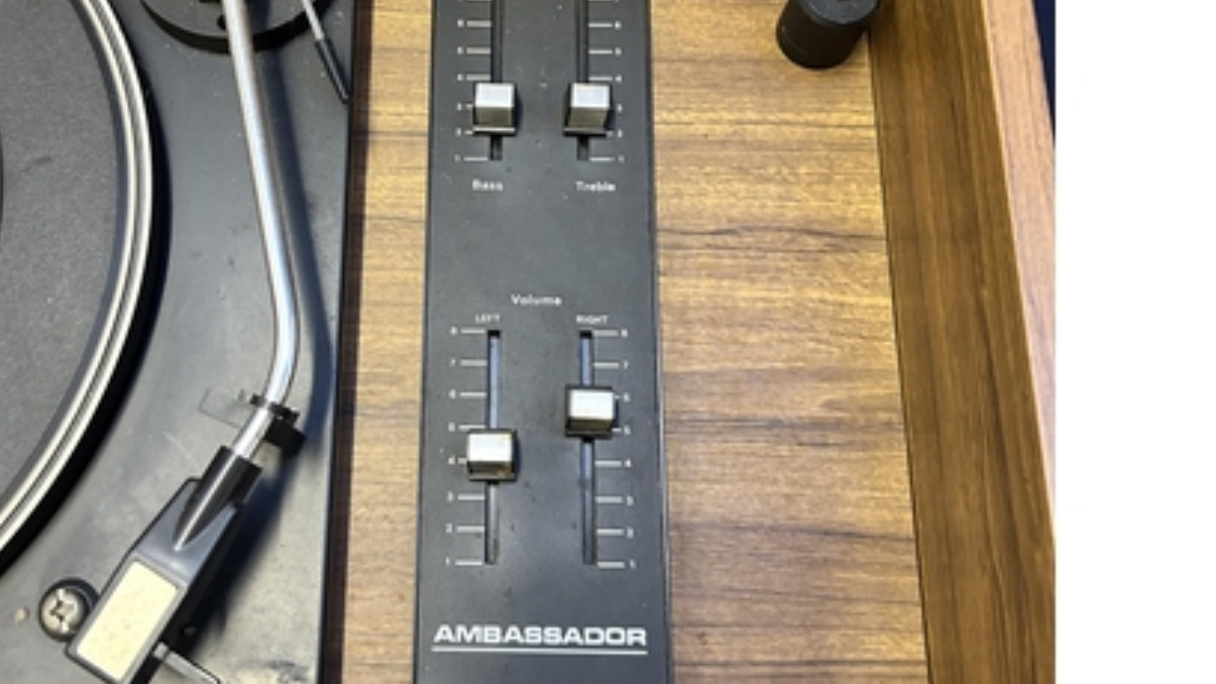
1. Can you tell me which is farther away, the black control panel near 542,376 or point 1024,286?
The black control panel near 542,376 is the farther one.
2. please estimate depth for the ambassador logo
The ambassador logo sits about 50 cm away.
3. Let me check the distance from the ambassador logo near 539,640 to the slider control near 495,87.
Around 16 cm, point to point.
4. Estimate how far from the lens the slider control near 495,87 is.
54 cm or so.
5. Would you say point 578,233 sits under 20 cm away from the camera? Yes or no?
no
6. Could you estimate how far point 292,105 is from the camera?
The depth is 55 cm.
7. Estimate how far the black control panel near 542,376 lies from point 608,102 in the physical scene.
I'd say 9 cm.
